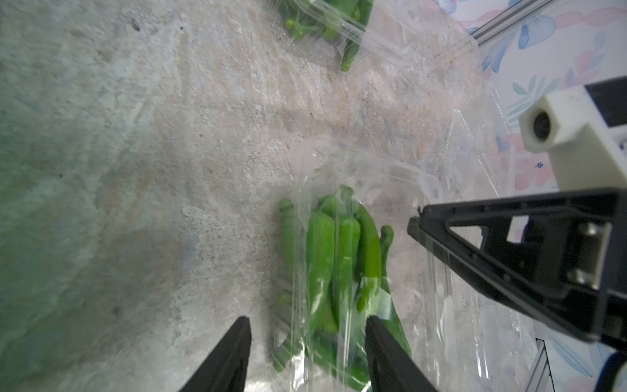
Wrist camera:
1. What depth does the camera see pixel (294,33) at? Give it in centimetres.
19.0 centimetres.
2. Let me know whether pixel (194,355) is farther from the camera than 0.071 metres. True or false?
True.
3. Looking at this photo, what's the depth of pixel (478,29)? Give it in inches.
It's 21.8 inches away.
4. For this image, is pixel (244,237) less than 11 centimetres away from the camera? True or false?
False.
